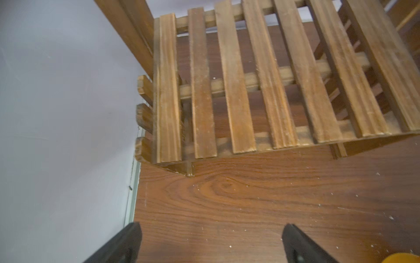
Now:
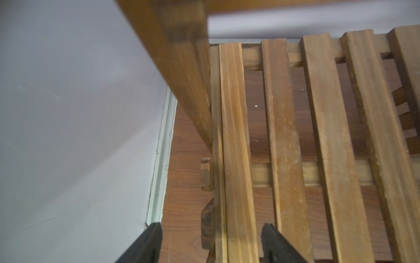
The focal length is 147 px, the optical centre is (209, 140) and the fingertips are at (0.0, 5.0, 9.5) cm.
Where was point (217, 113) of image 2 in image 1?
[157, 57]
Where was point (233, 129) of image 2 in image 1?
[167, 64]
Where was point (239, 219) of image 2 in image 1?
[168, 115]
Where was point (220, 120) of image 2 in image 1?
[158, 60]
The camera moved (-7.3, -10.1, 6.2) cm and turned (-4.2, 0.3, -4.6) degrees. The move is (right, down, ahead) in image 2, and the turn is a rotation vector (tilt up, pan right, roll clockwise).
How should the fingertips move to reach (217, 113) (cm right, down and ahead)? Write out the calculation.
Match in image 1: (157, 57)
Lens distortion: small, but non-square pixels can throw off triangulation
Depth by eye: about 12.3 cm
Right of the camera: about 0.7 cm
Down from the camera: about -2.1 cm
Offset = (right, down, depth) - fingertips = (0.7, -2.1, 12.3) - (0.0, 5.0, 9.5) = (0.7, -7.1, 2.8) cm
Between the fingers? no
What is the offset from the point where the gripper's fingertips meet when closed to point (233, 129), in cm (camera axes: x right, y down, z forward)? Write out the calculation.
Match in image 1: (167, 64)
Lens distortion: small, but non-square pixels can throw off triangulation
Depth by eye: about 11.7 cm
Right of the camera = (x - centre x) * depth / focal length = (233 - 209) * 11.7 / 147 = 1.9 cm
Down from the camera = (y - centre y) * depth / focal length = (129 - 140) * 11.7 / 147 = -0.9 cm
Offset = (right, down, depth) - fingertips = (1.9, -0.9, 11.7) - (0.0, 5.0, 9.5) = (1.9, -5.9, 2.2) cm
Between the fingers? no
